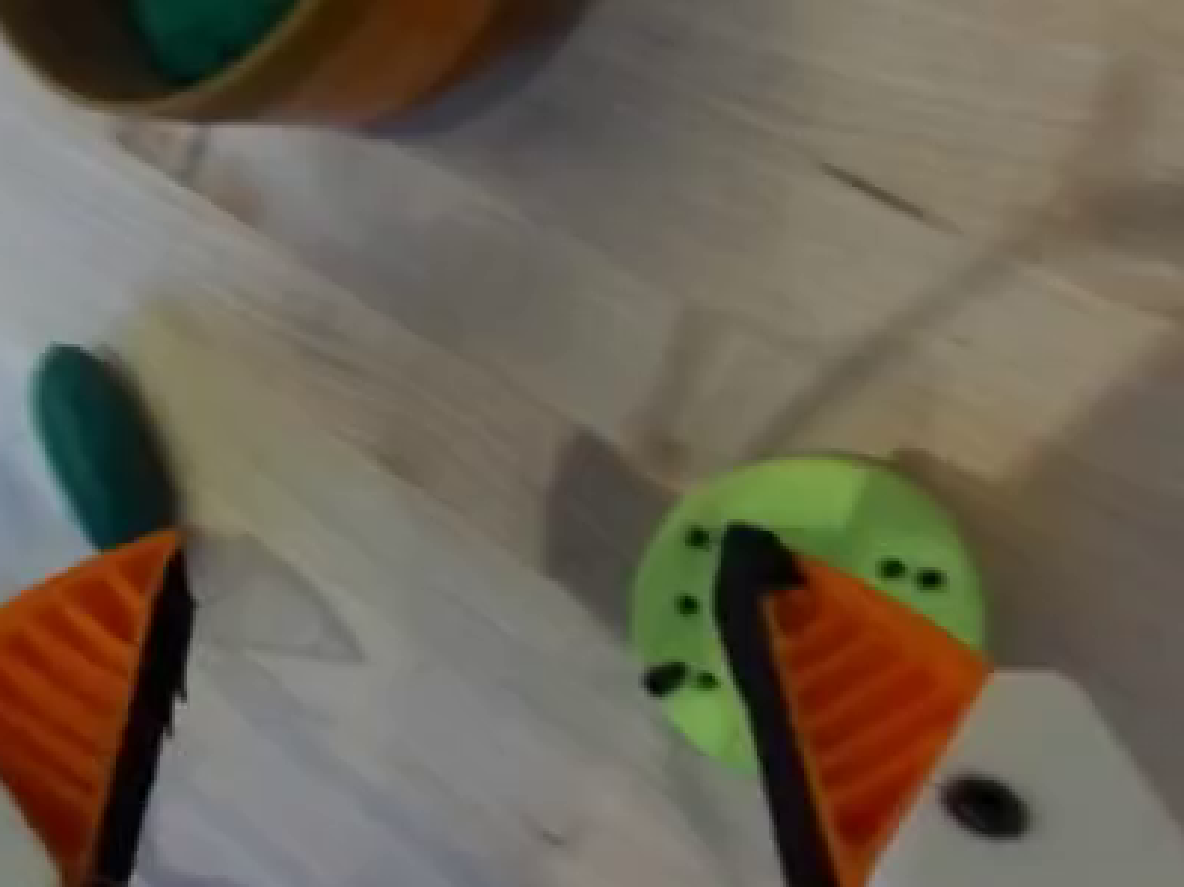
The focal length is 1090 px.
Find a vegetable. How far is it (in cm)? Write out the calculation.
Position in the image: (96, 443)
Opposite edges: (49, 462), (150, 420)
Span in pixels = √((150 − 49)² + (462 − 420)²) = 109 px
True span ≈ 3.8 cm
Depth = focal length × true span / span in pixels = 1090 × 3.8 / 109 = 38.0 cm
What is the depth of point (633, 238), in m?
0.30
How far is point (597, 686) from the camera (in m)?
0.33
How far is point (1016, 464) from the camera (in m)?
0.27
